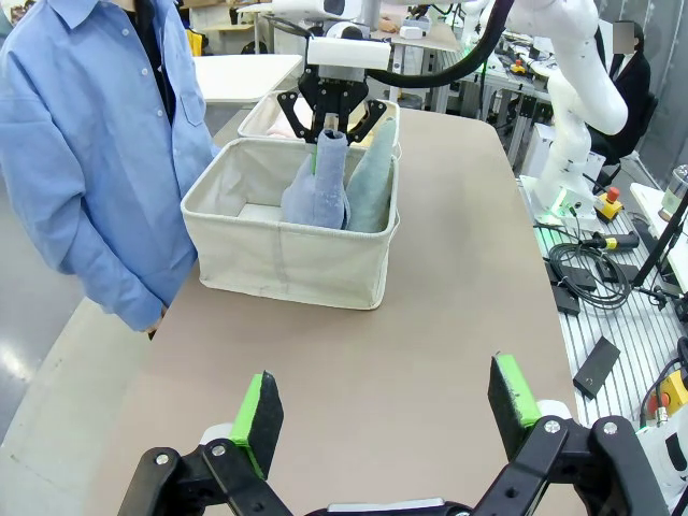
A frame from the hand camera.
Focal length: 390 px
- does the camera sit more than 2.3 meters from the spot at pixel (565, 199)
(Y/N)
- N
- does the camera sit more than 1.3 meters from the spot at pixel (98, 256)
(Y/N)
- N
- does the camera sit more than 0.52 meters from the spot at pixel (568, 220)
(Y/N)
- Y
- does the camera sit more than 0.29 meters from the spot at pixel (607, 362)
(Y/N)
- Y
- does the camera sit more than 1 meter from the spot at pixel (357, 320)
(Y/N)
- N
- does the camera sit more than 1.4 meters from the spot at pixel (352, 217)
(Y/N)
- N
